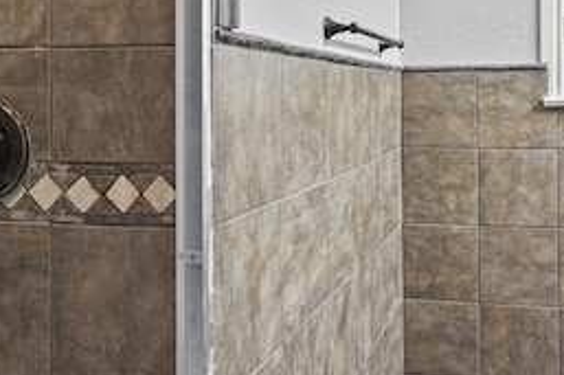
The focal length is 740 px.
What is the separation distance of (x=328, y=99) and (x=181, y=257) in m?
0.77

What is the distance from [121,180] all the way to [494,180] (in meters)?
1.77

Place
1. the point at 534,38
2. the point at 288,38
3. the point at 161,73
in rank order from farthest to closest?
the point at 534,38 > the point at 288,38 > the point at 161,73

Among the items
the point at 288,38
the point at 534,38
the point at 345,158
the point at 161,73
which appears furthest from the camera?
the point at 534,38

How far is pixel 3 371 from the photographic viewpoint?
1563mm

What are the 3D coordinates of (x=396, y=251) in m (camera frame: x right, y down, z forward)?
(0.45, 0.24, 2.88)

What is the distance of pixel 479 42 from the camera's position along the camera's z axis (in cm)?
278

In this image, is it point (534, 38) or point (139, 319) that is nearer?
point (139, 319)

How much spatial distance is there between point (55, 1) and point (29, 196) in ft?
1.23

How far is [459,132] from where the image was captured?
2823 mm

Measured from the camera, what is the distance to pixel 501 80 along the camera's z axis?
275 cm

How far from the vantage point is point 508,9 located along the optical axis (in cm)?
272

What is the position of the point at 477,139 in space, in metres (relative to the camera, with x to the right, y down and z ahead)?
(0.77, -0.19, 2.80)

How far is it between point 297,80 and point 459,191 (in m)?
1.34

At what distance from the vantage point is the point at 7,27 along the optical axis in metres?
1.49

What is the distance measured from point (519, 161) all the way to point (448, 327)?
72 centimetres

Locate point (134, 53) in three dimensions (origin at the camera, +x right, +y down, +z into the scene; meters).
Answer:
(-0.26, -0.25, 1.38)

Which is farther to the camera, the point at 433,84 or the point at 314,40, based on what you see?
the point at 433,84

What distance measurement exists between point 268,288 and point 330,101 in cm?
61

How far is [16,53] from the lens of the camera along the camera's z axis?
4.89 feet

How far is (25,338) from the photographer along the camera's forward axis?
1.54 meters

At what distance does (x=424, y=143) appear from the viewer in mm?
2874

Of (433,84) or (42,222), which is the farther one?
(433,84)
